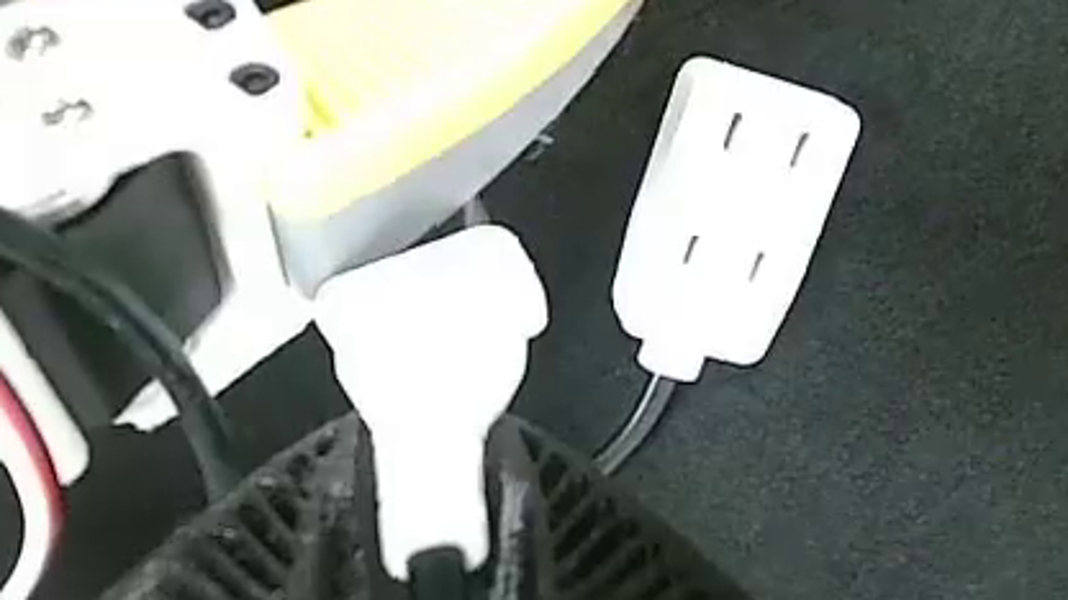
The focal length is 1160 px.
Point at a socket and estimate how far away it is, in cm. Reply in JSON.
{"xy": [740, 216], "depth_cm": 19.9}
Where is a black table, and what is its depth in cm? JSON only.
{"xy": [1033, 473], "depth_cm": 23.5}
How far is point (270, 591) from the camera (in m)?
0.105
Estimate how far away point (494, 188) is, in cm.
22.0
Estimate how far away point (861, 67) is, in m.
0.210
